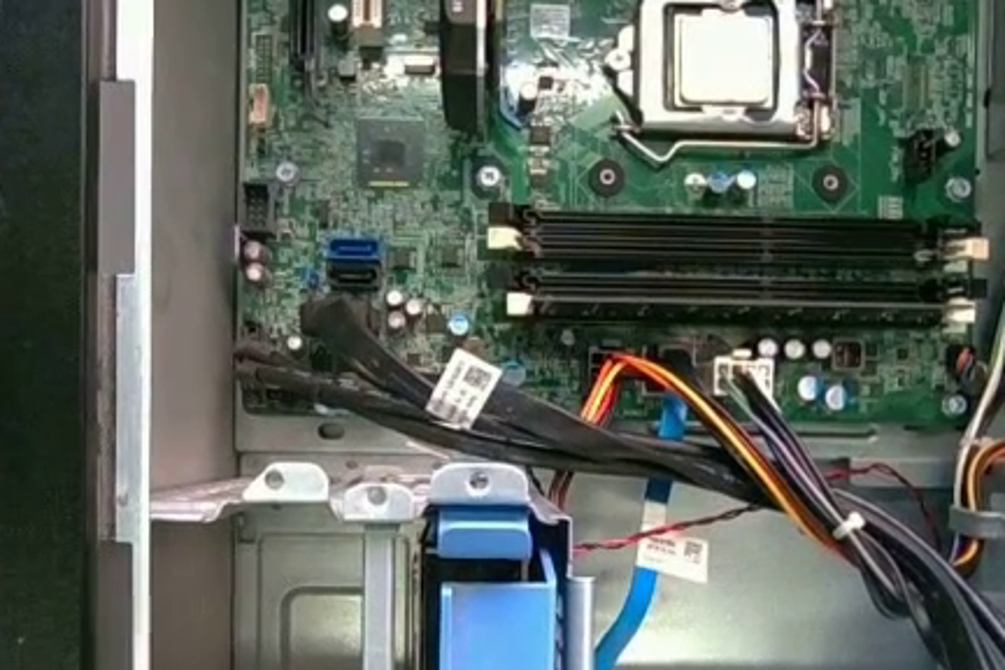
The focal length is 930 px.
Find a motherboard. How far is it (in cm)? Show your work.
Position in the image: (568, 126)
Opposite edges: (243, 158), (975, 158)
Apparent span = 975 - 243 = 732 px
Physical span ≈ 24.3 cm
Distance = focal length × physical span / apparent span = 930 × 24.3 / 732 = 30.9 cm
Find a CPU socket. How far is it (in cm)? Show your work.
Position in the image: (713, 68)
Opposite edges: (610, 76), (831, 76)
Apparent span = 831 - 610 = 221 px
Physical span ≈ 7.3 cm
Distance = focal length × physical span / apparent span = 930 × 7.3 / 221 = 30.7 cm
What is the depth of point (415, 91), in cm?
30.0
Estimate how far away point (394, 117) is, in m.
0.30
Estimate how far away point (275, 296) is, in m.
0.30
